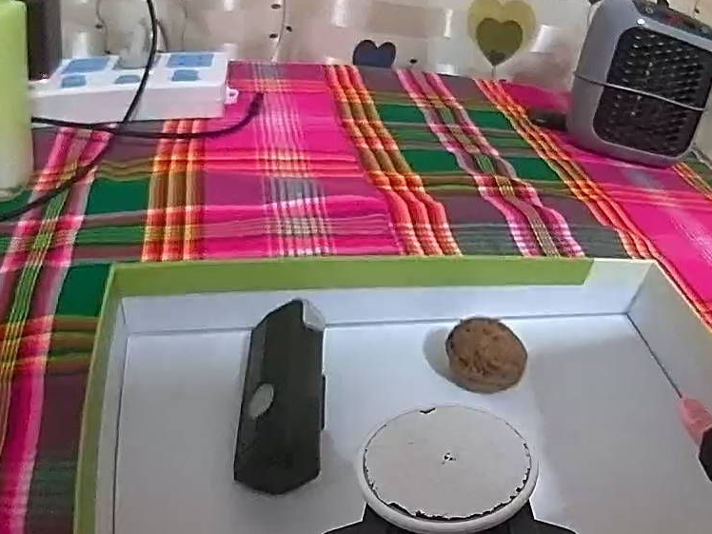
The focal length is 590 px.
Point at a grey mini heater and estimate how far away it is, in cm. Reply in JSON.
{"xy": [647, 68], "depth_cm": 39.7}
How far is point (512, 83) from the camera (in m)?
0.573
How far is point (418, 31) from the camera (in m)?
0.516
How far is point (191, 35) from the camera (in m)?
0.440
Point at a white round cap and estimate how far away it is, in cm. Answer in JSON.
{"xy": [446, 472], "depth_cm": 10.3}
